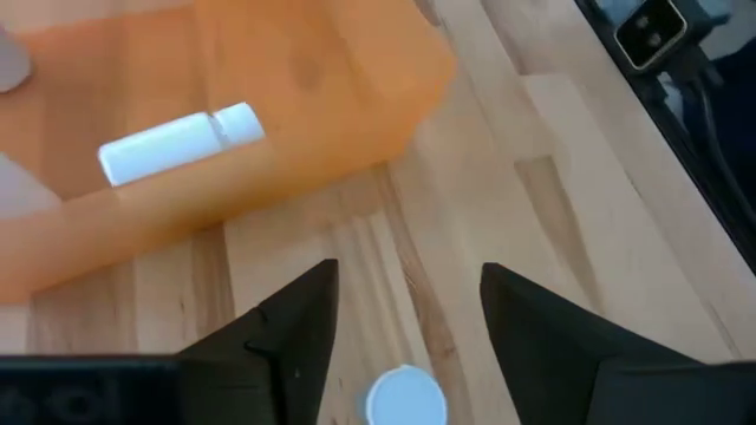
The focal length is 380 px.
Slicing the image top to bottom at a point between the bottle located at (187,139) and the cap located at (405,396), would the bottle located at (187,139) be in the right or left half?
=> Left.
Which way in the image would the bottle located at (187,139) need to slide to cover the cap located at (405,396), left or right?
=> Right.
